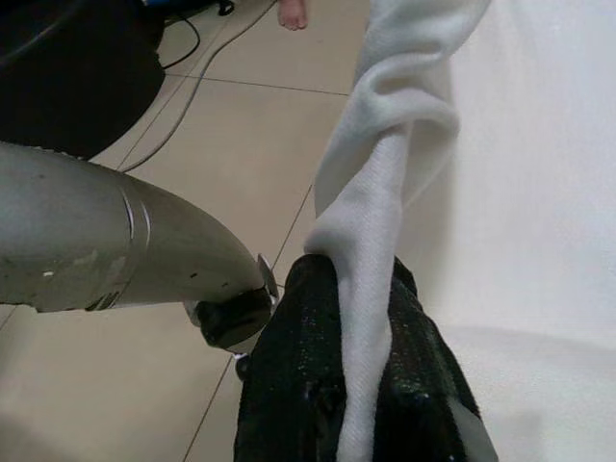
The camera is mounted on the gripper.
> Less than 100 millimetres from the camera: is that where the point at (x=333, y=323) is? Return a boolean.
true
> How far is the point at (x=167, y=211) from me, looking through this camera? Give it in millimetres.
approx. 287 millimetres
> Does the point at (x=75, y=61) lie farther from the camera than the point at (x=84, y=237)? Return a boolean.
true
